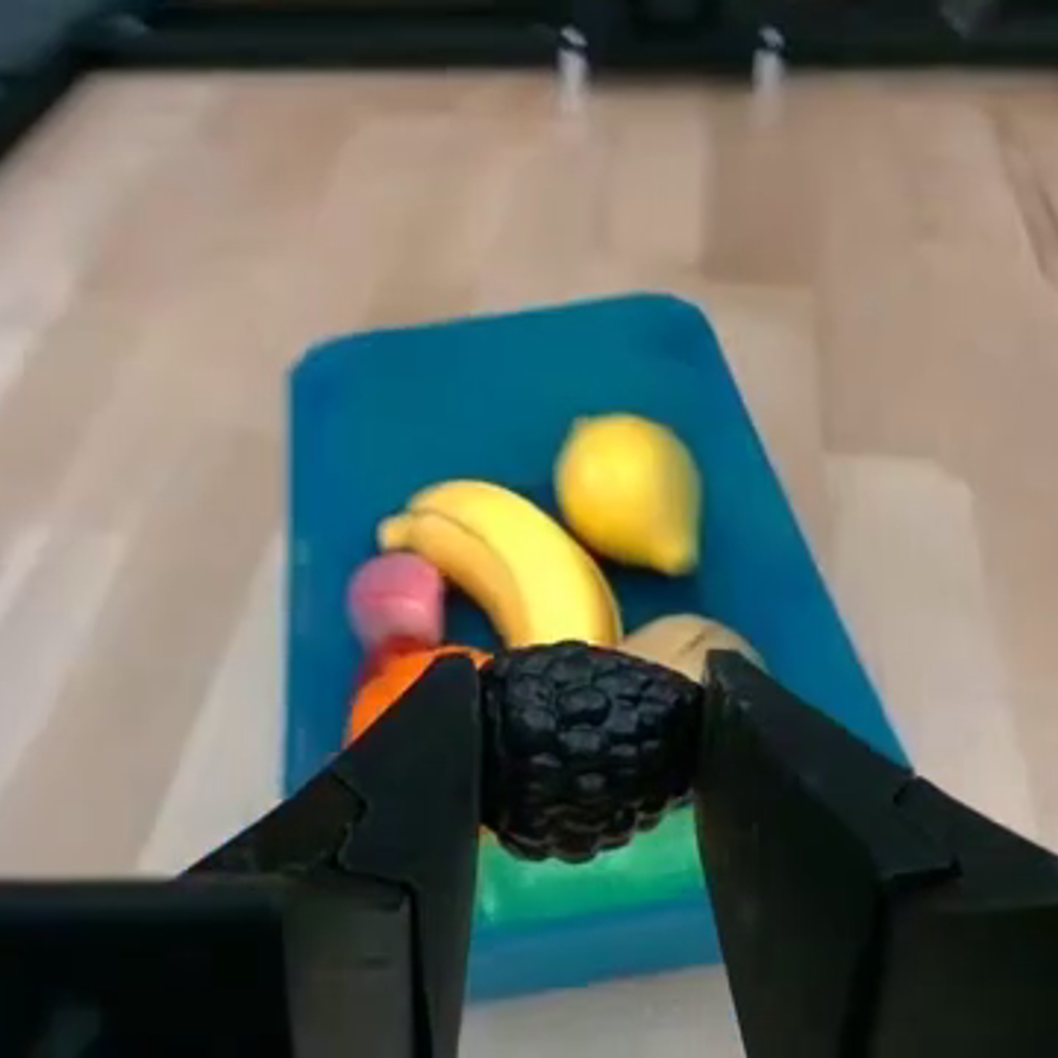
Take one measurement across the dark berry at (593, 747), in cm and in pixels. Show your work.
Real size ≈ 2.1 cm
Edge pixels: (593, 648), (593, 856)
Apparent size = 856 − 648 = 208 px
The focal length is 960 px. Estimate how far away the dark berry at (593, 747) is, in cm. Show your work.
Distance = focal length × real size / apparent size = 960 × 2.1 / 208 = 9.7 cm
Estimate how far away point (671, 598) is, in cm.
28.4
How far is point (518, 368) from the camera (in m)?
0.289
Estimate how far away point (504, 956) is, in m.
0.199
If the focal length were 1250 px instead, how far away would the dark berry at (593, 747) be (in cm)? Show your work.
Distance = focal length × real size / apparent size = 1250 × 2.1 / 208 = 12.6 cm
